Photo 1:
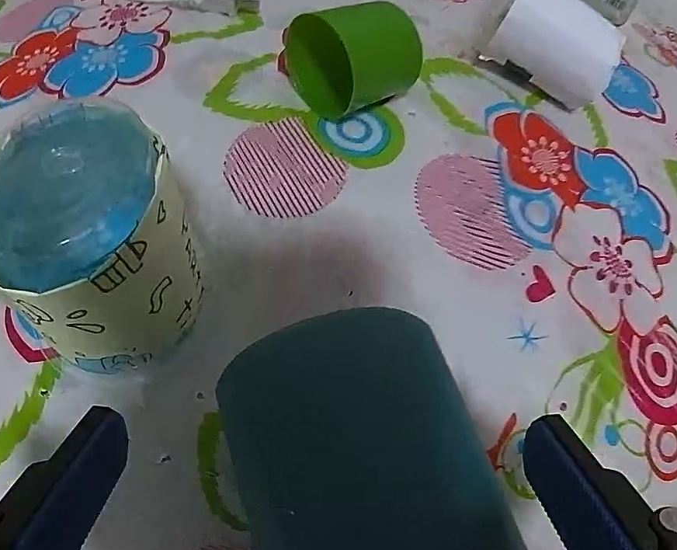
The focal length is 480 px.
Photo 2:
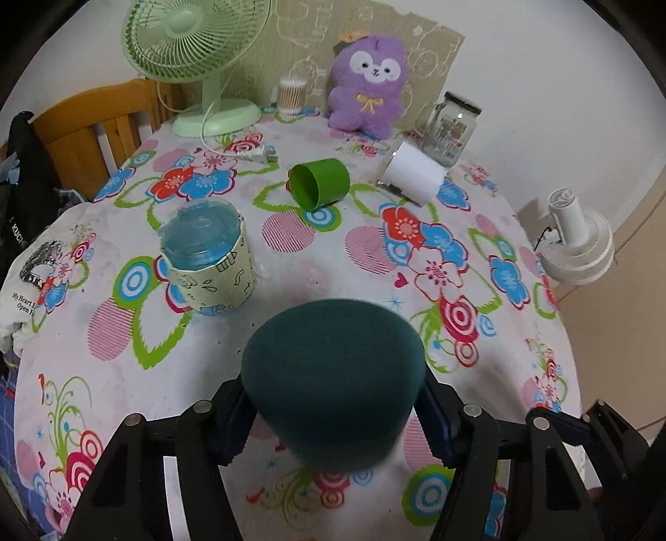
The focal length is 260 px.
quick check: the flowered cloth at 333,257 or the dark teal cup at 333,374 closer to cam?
the dark teal cup
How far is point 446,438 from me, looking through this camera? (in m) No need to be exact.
0.06 m
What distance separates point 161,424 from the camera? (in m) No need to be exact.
0.06 m
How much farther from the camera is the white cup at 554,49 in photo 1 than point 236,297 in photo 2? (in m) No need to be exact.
0.04 m
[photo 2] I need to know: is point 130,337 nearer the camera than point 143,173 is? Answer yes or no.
yes
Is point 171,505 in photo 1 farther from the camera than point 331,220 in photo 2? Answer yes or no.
no
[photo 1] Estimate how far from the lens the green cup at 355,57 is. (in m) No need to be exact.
0.19 m
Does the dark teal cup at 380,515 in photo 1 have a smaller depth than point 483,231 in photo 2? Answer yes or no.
yes
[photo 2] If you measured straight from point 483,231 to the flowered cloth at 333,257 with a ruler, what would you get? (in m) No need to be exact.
0.25 m
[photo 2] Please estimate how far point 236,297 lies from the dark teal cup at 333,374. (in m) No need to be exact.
0.13 m
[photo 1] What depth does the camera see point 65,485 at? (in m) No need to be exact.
0.08 m
